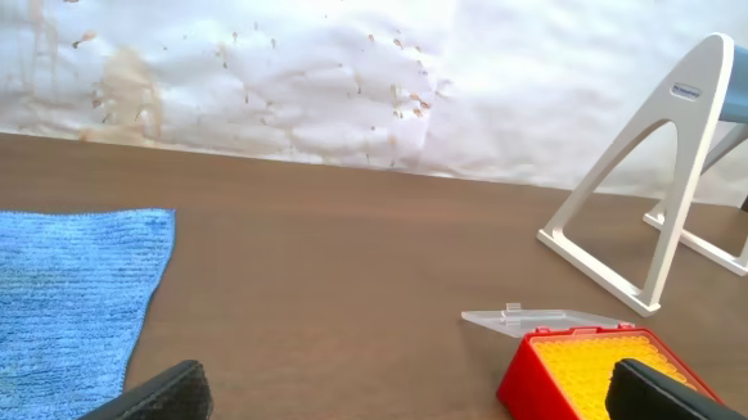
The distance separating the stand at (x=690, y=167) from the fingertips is 16.9 inches.
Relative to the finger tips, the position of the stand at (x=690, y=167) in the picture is higher.
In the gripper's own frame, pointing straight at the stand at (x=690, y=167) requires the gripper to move down.
